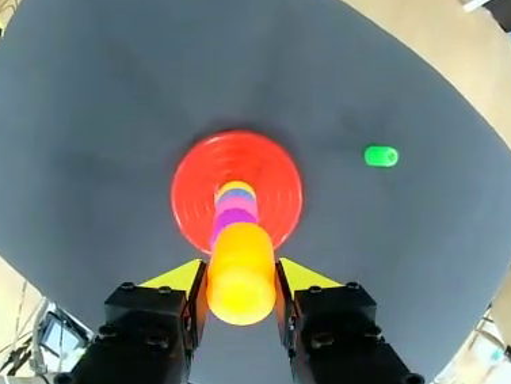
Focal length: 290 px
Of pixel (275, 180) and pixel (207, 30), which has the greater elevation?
Pixel (275, 180).
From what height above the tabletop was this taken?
38.0 centimeters.
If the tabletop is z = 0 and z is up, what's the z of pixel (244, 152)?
2.3 centimeters.
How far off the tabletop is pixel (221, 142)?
2.2 centimeters.
